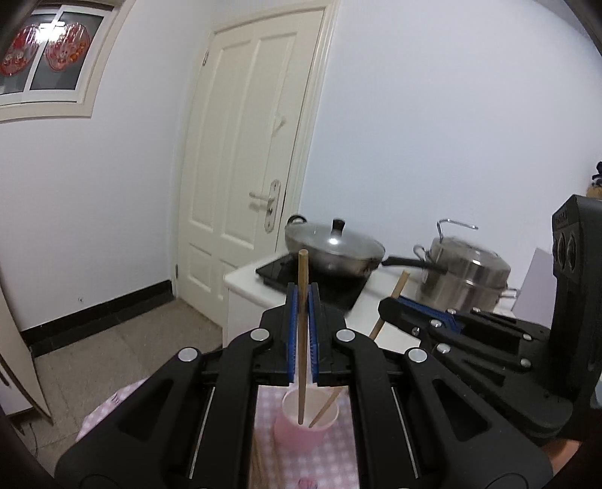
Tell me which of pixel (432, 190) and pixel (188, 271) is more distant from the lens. pixel (188, 271)
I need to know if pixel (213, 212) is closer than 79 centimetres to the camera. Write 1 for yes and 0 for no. 0
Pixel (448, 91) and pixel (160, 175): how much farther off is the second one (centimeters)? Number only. 64.7
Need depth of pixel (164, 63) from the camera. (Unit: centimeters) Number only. 99.1
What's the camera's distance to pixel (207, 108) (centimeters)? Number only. 119.3
